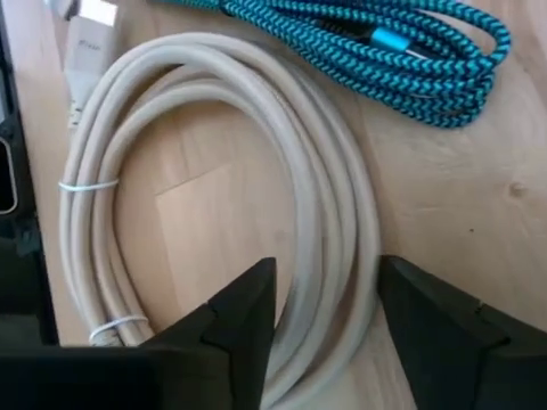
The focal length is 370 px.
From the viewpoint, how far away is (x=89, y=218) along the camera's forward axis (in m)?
0.162

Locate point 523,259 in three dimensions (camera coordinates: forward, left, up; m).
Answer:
(0.081, -0.057, -0.012)

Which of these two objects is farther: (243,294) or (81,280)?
(81,280)

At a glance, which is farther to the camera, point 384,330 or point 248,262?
point 248,262

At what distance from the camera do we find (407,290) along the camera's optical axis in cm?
8.5

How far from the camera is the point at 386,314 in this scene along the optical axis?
0.330ft

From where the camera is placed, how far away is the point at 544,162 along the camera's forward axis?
78 millimetres

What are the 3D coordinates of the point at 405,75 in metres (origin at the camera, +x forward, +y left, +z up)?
(0.086, -0.031, 0.031)

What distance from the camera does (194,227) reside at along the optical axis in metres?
0.144

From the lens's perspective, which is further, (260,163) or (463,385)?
(260,163)

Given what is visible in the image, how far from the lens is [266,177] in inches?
4.97

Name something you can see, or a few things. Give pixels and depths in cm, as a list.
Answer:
- coil (320, 194): 10.6 cm

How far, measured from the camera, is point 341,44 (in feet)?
0.307

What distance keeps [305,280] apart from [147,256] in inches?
3.20

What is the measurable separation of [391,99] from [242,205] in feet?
0.208

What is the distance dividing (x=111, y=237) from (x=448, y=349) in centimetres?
14.2

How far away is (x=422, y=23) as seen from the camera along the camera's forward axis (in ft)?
0.276
